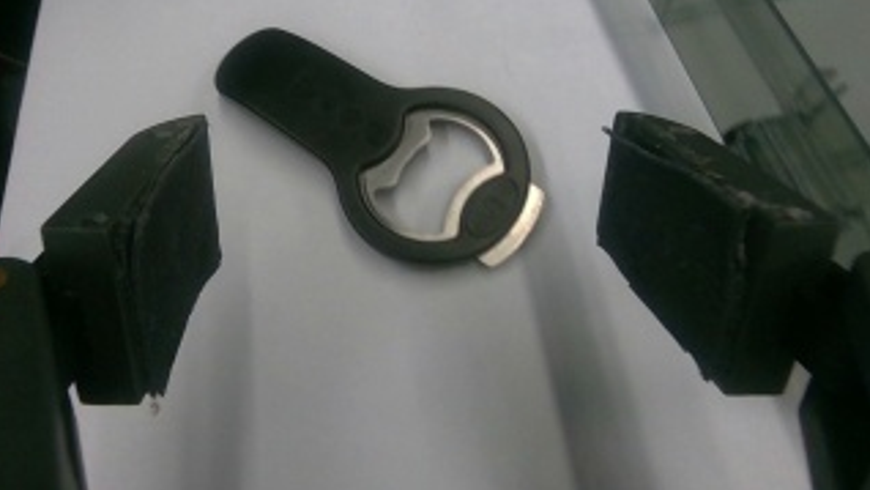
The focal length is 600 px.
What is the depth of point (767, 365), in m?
0.07
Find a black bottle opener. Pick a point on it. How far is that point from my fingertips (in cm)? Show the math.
Where the fingertips would meet: at (412, 201), depth ≈ 11.2 cm
Black bottle opener: at (359, 119), depth ≈ 15.0 cm
Forward = object depth - fingertip depth = 15.0 - 11.2 = 3.8 cm
Right of the fingertips ≈ -1.0 cm
Down from the fingertips ≈ -1.8 cm
Total distance = sqrt(forward^2 + right^2 + down^2) = sqrt(3.8^2 + (-1.0)^2 + (-1.8)^2) = 4.3 cm
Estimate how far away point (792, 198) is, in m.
0.07
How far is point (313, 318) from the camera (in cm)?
14.0
